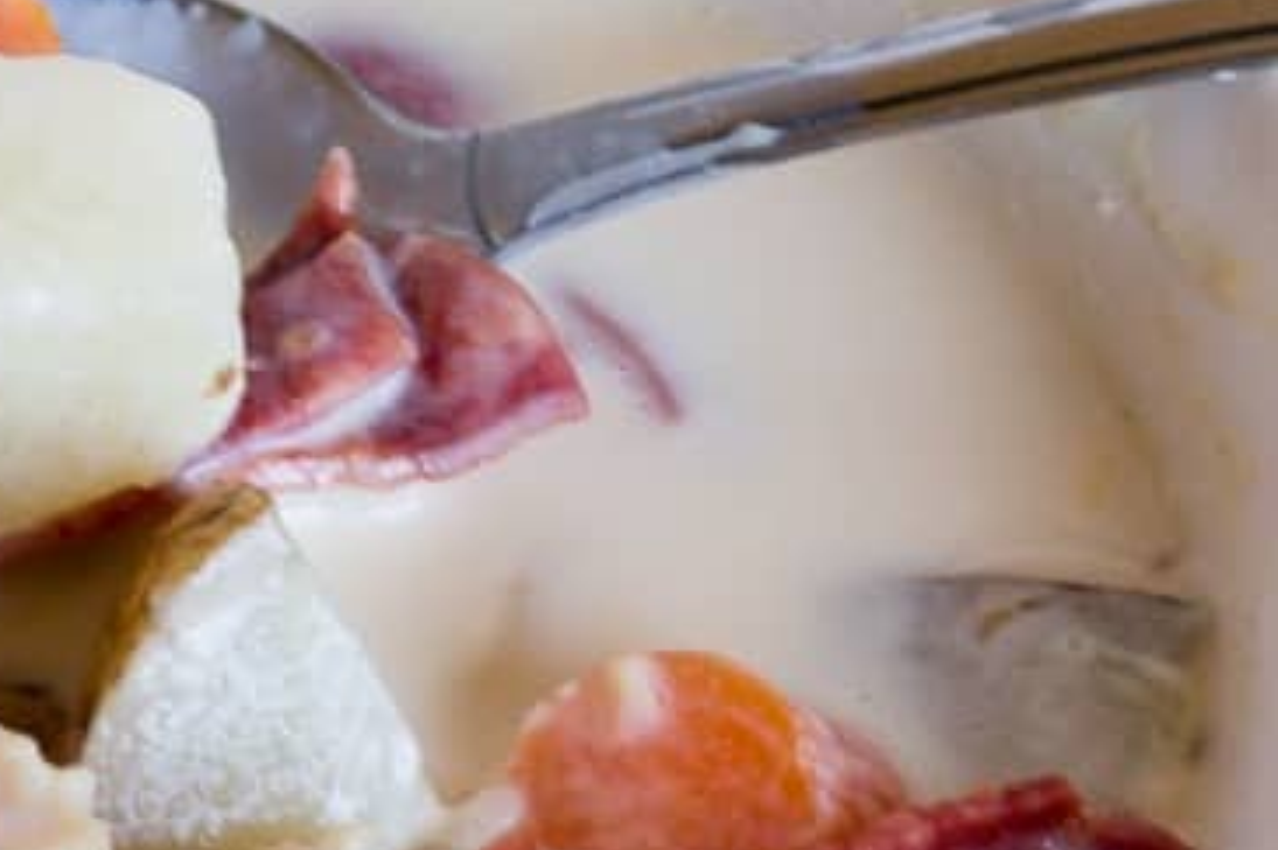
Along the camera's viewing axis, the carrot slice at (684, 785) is 37 cm out.
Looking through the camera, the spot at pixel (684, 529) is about 39 cm away.
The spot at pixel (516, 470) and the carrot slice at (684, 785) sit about 3 cm from each other.
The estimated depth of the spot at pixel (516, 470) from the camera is 39 cm.
